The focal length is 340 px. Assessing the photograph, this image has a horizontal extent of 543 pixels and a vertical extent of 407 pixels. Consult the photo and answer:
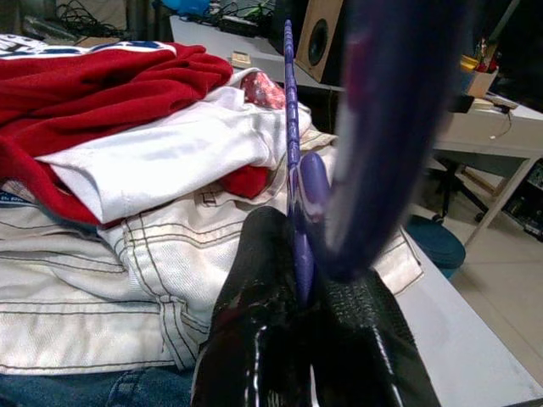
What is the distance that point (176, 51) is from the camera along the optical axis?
28.6cm

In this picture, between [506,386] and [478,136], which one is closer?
[506,386]

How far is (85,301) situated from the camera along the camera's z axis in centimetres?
17.3

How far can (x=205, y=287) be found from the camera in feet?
0.54

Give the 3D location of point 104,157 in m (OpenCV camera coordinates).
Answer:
(-0.091, -0.023, 0.186)

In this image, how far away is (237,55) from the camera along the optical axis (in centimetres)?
81.4

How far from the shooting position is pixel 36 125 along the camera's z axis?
19.6cm

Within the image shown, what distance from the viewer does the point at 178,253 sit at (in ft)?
0.55

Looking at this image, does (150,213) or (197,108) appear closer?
(150,213)

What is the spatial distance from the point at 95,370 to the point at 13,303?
0.176 feet

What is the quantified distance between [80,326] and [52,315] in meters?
0.01

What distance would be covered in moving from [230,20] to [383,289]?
1.25 metres

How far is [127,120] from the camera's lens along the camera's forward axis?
0.22 metres

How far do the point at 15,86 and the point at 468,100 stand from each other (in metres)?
0.95

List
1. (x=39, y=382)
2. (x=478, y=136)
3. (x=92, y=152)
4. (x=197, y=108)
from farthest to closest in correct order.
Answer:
(x=478, y=136)
(x=197, y=108)
(x=92, y=152)
(x=39, y=382)

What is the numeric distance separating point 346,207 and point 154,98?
194 millimetres

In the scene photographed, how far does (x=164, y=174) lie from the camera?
0.18 metres

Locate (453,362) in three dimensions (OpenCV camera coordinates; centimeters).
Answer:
(12.4, 11.1, 23.0)

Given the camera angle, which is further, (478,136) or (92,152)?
(478,136)

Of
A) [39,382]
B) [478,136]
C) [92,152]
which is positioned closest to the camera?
[39,382]

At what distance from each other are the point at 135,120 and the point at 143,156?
4.5 cm

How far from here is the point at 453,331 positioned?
254 mm

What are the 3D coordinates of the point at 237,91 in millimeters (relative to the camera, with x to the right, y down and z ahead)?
(-28, -91, 287)
